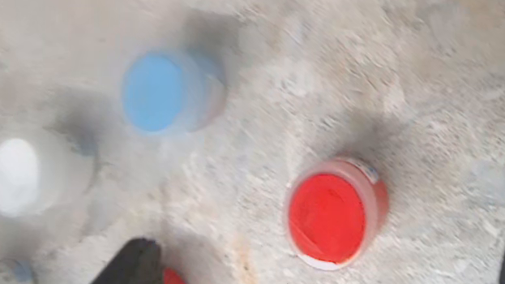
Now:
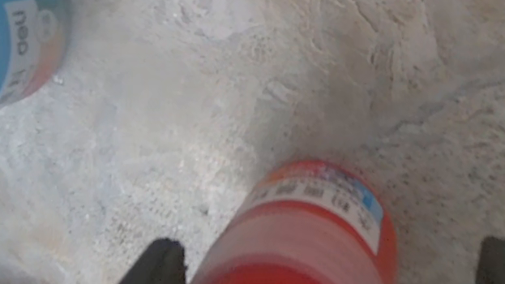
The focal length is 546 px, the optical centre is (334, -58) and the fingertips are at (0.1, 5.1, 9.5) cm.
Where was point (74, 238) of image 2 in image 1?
[220, 208]
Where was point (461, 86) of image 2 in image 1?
[416, 115]
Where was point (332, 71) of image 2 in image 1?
[354, 110]
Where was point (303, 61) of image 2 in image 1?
[340, 105]
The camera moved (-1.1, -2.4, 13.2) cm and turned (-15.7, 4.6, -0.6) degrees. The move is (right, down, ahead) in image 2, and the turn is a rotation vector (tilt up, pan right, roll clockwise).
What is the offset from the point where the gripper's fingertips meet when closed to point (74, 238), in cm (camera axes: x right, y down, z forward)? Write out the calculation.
Same point in image 1: (220, 208)
Lens distortion: small
With the camera's turn undone = (220, 208) rotated by (15.7, -4.6, 0.6) degrees = (183, 43)
Shift in y = 43 - 238 = -195 px
Pixels from centre = 43 - (-58) = 101 px
Depth = (focal length · move down - pixels from centre · move ahead) / shift = (546 · (-2.4) - 101 · 13.2) / (-195) = (-1310.4 - 1333.2) / (-195) = -2643.6 / (-195) = 13.6 cm
Right of the camera ≈ -6.4 cm
Down from the camera ≈ 6.9 cm
Offset = (right, down, depth) - fingertips = (-6.4, 6.9, 13.6) - (0.1, 5.1, 9.5) = (-6.5, 1.8, 4.1) cm
If I closed now, would that point be between the fingertips? no
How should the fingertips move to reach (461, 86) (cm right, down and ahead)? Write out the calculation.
Same point in image 1: (416, 115)
Lens distortion: small, but non-square pixels can throw off triangulation
Depth ≈ 11.0 cm
Right of the camera ≈ 2.6 cm
Down from the camera ≈ 2.7 cm
Offset = (right, down, depth) - fingertips = (2.6, 2.7, 11.0) - (0.1, 5.1, 9.5) = (2.5, -2.4, 1.5) cm
If I closed now, would that point be between the fingertips? no
